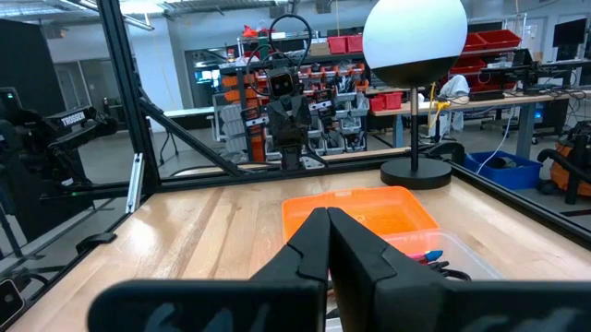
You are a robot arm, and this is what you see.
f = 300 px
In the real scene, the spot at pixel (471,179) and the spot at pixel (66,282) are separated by seventy-three centimetres, point to point.
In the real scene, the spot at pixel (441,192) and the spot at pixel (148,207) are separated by sixty-three centimetres, point to point.
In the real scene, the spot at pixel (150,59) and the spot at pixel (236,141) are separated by two hundred eighty-seven centimetres, point to point.
